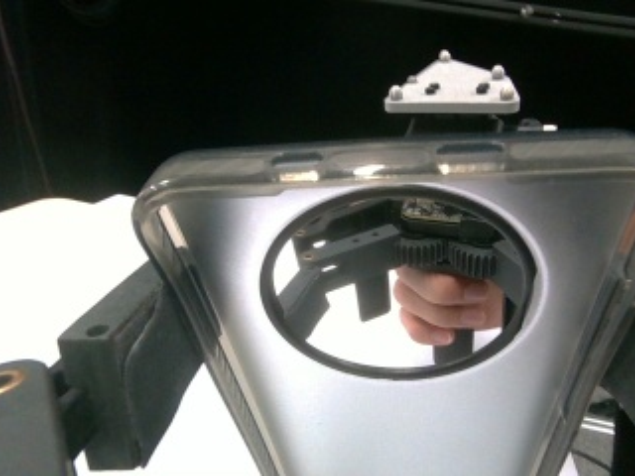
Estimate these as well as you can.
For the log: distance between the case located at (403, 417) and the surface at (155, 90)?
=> 142.5 cm
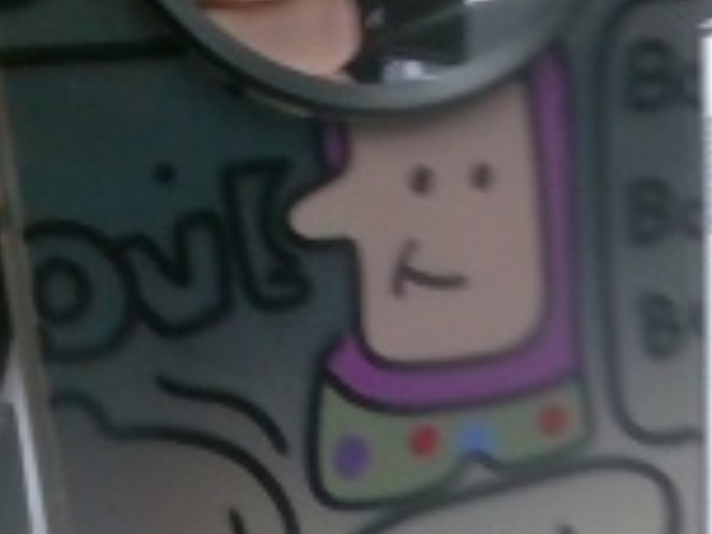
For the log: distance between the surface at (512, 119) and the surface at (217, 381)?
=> 3.5 cm
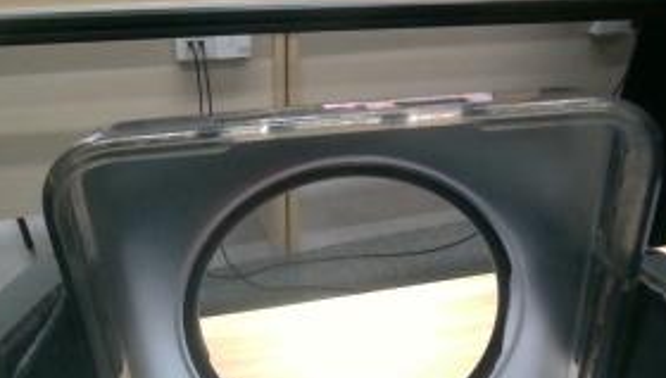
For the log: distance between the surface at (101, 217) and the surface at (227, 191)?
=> 1.7 cm
